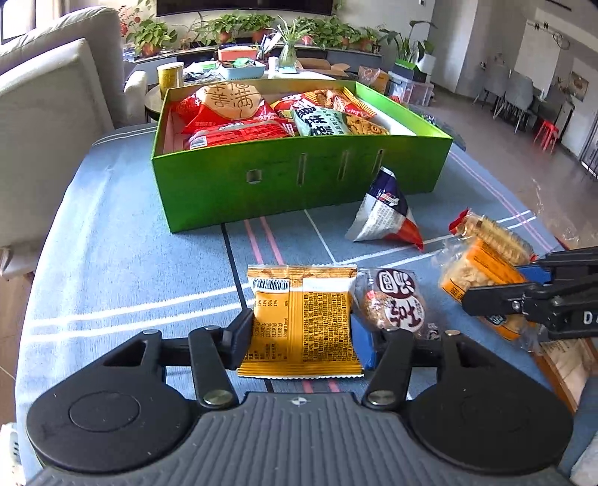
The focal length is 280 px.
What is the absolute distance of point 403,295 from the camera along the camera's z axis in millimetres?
151

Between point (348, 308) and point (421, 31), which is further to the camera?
point (421, 31)

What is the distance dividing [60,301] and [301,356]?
0.596 ft

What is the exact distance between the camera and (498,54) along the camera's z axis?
2847 millimetres

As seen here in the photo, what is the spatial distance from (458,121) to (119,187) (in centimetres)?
318.8

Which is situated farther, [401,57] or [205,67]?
[401,57]

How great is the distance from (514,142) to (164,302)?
3.838 metres

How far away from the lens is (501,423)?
0.041 meters

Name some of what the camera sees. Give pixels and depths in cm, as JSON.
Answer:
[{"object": "bench", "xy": [123, 269], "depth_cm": 18.0}, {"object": "green box", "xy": [299, 179], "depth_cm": 21.8}, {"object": "yellow snack packet", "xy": [301, 318], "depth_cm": 14.4}]

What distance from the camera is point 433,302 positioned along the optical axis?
0.188 metres

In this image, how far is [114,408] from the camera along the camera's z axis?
48 mm

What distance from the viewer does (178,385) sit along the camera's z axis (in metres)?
0.136

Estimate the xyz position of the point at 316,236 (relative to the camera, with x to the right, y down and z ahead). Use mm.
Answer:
(14, -11, 222)

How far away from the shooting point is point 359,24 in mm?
2118

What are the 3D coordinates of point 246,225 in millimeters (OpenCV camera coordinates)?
(-42, -20, 224)

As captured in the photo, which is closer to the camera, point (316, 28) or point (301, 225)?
point (301, 225)

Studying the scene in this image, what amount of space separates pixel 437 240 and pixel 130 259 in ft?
0.850

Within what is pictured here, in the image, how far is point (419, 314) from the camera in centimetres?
14.6
